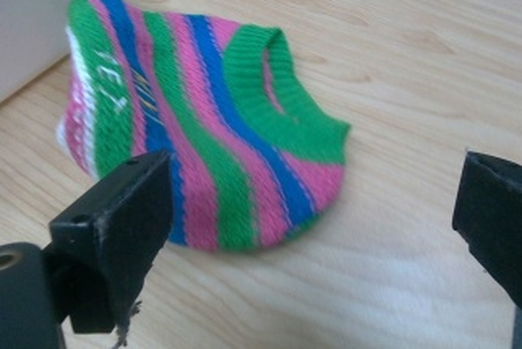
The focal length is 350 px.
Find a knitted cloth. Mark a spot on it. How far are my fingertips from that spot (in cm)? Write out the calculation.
Where the fingertips would meet: pixel (306, 174), depth ~ 11.2 cm
Knitted cloth: pixel (187, 88), depth ~ 19.6 cm
Ahead = object depth - fingertip depth = 19.6 - 11.2 = 8.4 cm
Right of the fingertips ~ -5.9 cm
Down from the fingertips ~ -4.3 cm
Straight-line distance = sqrt(ahead**2 + right**2 + down**2) = sqrt(8.4**2 + (-5.9)**2 + (-4.3)**2) = 11.1 cm
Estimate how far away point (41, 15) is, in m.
0.20
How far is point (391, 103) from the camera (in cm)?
23.0
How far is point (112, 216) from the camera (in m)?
0.07
